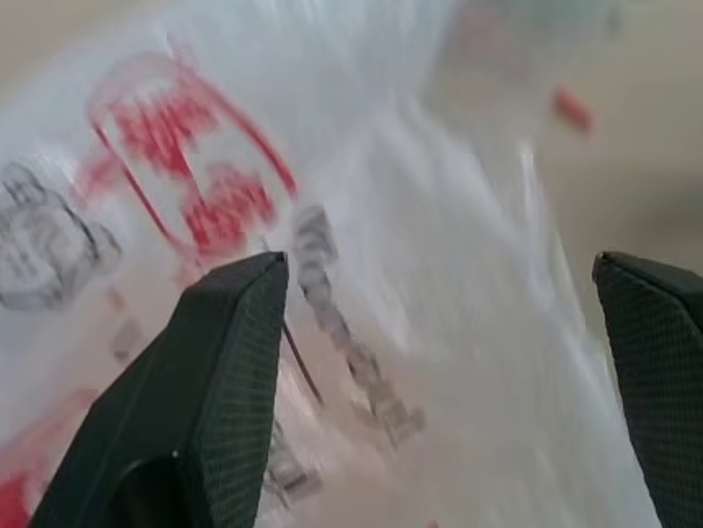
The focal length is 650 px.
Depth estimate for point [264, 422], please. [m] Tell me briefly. The range from the camera to point [264, 422] is 0.079 metres.
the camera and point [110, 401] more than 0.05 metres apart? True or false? True.
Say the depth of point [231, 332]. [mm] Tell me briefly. Point [231, 332] has a depth from the camera of 73 millimetres.
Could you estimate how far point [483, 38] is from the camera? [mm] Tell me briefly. The estimated depth of point [483, 38] from the camera is 263 millimetres.
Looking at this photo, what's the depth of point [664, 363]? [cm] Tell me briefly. Point [664, 363] appears at a camera distance of 7.8 centimetres.
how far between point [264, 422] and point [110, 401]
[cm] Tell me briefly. The distance separating point [264, 422] and point [110, 401] is roughly 1.9 centimetres.
